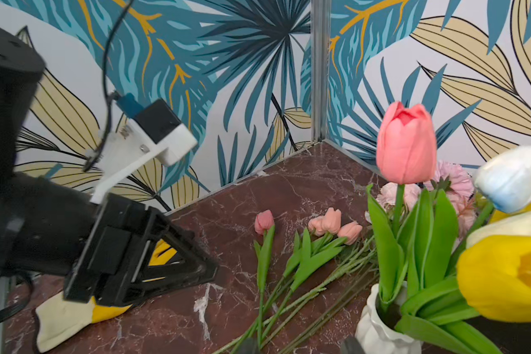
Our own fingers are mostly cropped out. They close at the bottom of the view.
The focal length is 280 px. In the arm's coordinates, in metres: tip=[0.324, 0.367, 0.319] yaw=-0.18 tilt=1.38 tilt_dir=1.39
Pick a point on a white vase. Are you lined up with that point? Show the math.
White vase: pixel (386, 346)
Where the gripper would land if lowered vertically: below the picture
Offset right in the picture ~ 0.074 m
Offset up in the picture ~ 0.070 m
Picture right, in the arm's axes = (cos(yaw), sin(yaw)) = (cos(-0.18), sin(-0.18)) = (0.984, -0.179)
Picture up, in the arm's axes = (-sin(yaw), cos(yaw)) = (0.179, 0.984)
Move = offset right * picture right + offset up * picture up = 0.074 * (0.984, -0.179) + 0.070 * (0.179, 0.984) = (0.085, 0.056) m
Target = tip + move = (0.324, 0.367) + (0.085, 0.056) = (0.409, 0.423) m
Length of the move = sqrt(0.085**2 + 0.056**2) = 0.102 m
Lined up (within 0.02 m)? 0.102 >= 0.02, so no
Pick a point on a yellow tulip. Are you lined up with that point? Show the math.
Yellow tulip: pixel (512, 277)
Where the gripper would land if lowered vertically: below the picture
Offset right in the picture ~ 0.083 m
Offset up in the picture ~ 0.023 m
Picture right, in the arm's axes = (cos(yaw), sin(yaw)) = (cos(-0.18), sin(-0.18)) = (0.984, -0.179)
Picture up, in the arm's axes = (-sin(yaw), cos(yaw)) = (0.179, 0.984)
Move = offset right * picture right + offset up * picture up = 0.083 * (0.984, -0.179) + 0.023 * (0.179, 0.984) = (0.086, 0.008) m
Target = tip + move = (0.324, 0.367) + (0.086, 0.008) = (0.410, 0.375) m
Length of the move = sqrt(0.086**2 + 0.008**2) = 0.086 m
Lined up (within 0.02 m)? 0.086 >= 0.02, so no
